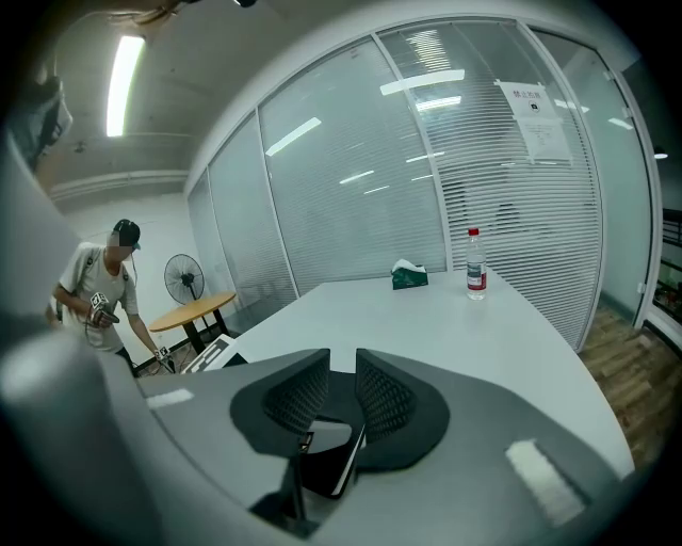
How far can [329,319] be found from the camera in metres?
0.563

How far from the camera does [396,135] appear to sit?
2.139 ft

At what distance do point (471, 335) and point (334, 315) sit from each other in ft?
1.454

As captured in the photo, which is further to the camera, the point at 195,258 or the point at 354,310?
the point at 195,258

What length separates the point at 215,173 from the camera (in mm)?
1360

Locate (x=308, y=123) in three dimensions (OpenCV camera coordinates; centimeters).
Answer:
(-22.6, -95.0, 80.8)

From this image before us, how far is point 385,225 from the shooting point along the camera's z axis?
2.702 ft

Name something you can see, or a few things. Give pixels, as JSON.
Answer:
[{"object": "person", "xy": [101, 300]}, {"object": "round wooden table", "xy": [193, 312]}]

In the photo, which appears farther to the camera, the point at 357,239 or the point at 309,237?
the point at 309,237

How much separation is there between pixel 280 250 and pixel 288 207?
33.4cm

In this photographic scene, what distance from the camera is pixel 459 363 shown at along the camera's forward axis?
9.52 inches

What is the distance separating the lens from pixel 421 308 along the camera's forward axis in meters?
0.477

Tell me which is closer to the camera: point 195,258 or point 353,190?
point 353,190

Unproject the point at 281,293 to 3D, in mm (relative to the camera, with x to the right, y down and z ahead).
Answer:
(-538, 208, 1338)

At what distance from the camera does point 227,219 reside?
4.697ft

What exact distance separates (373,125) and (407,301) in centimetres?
89.9

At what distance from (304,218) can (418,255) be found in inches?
29.36

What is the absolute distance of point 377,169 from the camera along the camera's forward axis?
0.748m
